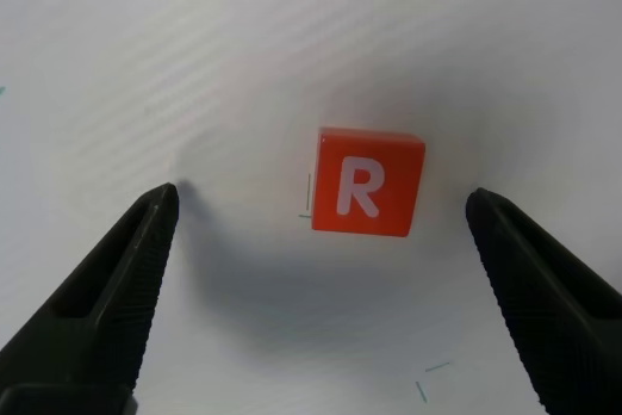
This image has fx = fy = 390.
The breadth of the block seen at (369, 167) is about 2.9 centimeters.
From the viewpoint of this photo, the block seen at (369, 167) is 10.7 centimeters away.
